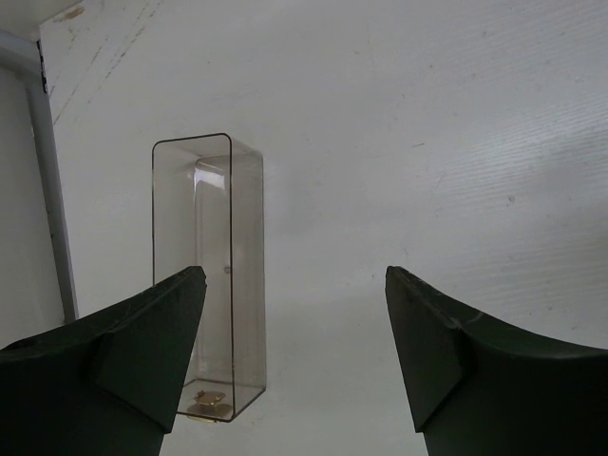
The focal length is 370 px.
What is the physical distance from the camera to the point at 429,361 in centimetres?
9.4

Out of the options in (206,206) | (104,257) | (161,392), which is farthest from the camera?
(104,257)

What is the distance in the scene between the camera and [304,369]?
331 mm

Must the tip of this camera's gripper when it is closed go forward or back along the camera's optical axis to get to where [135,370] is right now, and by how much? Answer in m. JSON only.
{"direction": "back", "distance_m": 0.059}

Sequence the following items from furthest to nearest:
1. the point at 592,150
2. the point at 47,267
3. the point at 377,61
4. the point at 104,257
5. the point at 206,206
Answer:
the point at 47,267 > the point at 104,257 > the point at 206,206 > the point at 377,61 > the point at 592,150

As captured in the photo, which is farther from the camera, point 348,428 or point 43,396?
point 348,428

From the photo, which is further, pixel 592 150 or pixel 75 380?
pixel 592 150

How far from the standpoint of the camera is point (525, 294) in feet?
0.905

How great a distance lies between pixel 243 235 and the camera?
312 mm

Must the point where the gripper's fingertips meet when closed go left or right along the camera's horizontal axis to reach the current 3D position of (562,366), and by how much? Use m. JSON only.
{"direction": "right", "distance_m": 0.037}

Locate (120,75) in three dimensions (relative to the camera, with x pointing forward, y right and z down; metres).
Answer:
(0.408, -0.207, -0.175)

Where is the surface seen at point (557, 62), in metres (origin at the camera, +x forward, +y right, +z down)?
(0.272, 0.185, -0.127)

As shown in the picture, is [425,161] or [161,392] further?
[425,161]

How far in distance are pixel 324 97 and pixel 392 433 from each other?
293mm

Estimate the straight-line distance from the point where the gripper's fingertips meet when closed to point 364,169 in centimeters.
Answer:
18.9

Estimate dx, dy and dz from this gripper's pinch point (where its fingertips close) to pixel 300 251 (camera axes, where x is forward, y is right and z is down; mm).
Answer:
(185, 0, 0)

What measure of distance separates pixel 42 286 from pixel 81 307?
0.114 meters

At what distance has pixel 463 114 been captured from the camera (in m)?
0.292

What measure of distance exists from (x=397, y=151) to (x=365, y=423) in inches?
9.05

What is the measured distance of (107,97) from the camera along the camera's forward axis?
413mm

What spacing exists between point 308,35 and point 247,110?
8.7cm

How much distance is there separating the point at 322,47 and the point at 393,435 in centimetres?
34.0

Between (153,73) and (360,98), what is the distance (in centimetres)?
22.8

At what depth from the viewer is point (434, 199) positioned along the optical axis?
298 mm

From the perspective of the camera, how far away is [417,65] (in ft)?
0.998

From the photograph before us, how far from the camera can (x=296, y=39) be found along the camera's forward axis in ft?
1.112

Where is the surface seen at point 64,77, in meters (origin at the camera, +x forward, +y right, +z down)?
(0.437, -0.288, -0.185)
